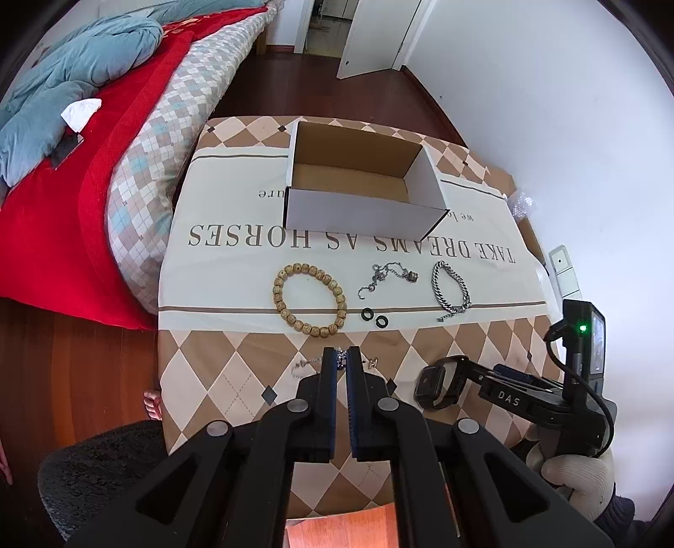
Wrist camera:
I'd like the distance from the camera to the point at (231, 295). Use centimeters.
around 24.8 cm

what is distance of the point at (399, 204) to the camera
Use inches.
around 10.2 in

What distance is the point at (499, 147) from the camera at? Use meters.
around 0.954 m

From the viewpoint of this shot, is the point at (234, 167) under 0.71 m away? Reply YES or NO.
YES

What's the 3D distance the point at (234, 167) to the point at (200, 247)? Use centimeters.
around 13.3 cm

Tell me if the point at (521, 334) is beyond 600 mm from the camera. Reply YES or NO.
NO

